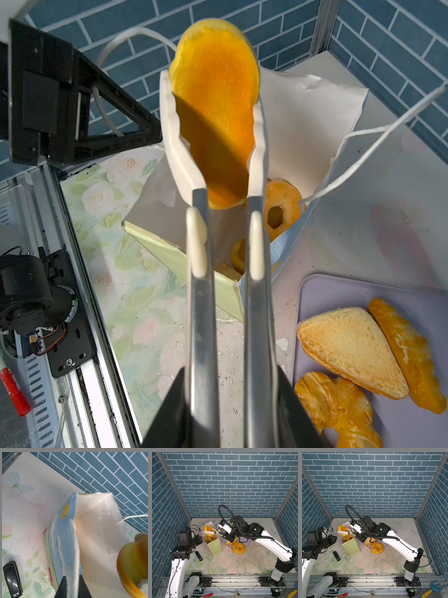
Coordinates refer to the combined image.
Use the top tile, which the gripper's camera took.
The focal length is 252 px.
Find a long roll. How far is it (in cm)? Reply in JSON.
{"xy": [405, 349], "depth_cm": 33.4}
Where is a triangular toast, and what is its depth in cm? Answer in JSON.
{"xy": [350, 346], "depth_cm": 35.7}
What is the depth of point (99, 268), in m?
0.474
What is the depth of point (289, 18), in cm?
56.9
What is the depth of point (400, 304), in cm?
41.5
